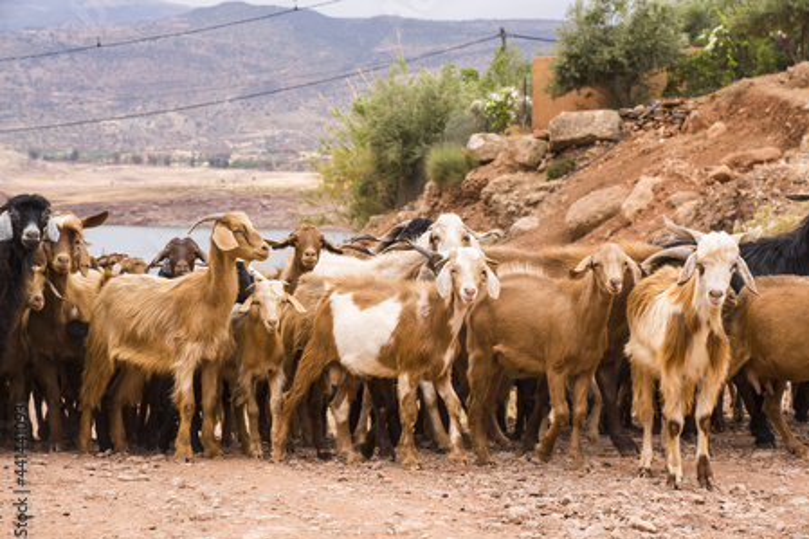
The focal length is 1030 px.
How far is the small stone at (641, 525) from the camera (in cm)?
671.9
